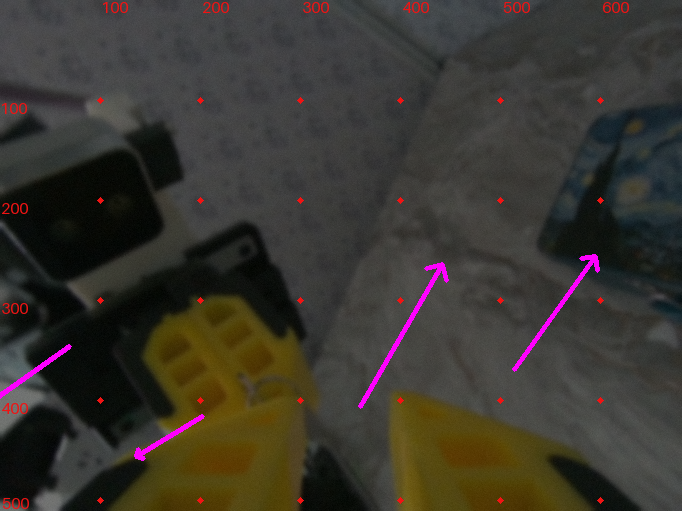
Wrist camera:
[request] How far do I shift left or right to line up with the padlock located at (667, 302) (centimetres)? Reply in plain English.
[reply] Probably 22.4 centimeters right.
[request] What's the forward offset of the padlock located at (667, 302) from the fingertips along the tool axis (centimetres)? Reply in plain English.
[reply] Something like 17.3 centimeters.
